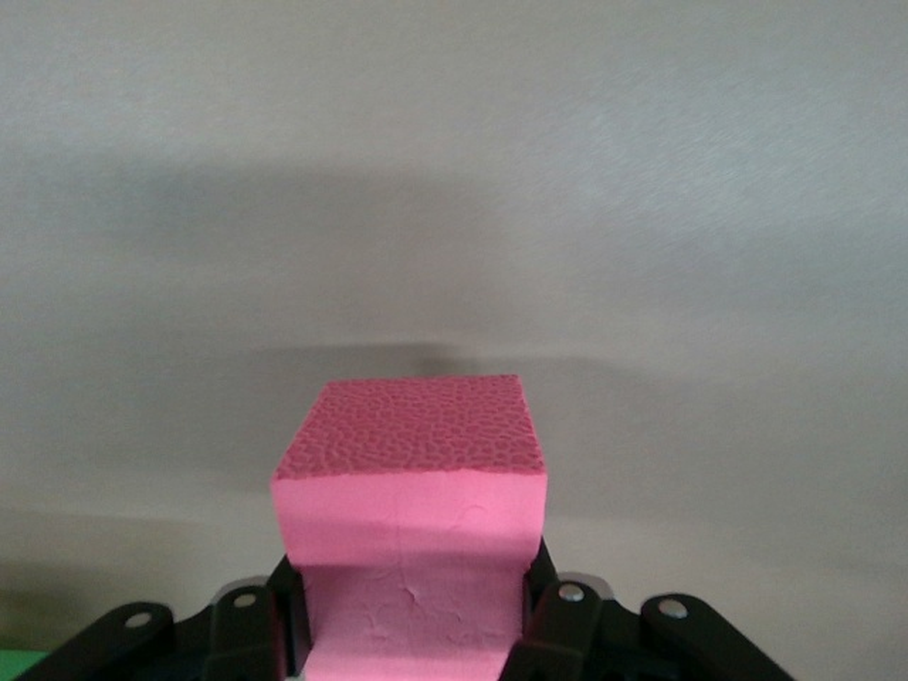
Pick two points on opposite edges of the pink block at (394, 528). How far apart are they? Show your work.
Physical span ≈ 5.8 cm
Edge pixels: (281, 528), (541, 528)
Span in pixels = 541 - 281 = 260 px
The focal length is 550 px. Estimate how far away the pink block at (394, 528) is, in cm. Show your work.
Distance = focal length · physical span / span in pixels = 550 · 5.8 / 260 = 12.3 cm
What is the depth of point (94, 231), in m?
0.205
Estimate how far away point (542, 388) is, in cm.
22.1
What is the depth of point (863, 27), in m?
0.185
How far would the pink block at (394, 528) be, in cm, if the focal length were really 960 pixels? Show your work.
Distance = focal length · physical span / span in pixels = 960 · 5.8 / 260 = 21.4 cm
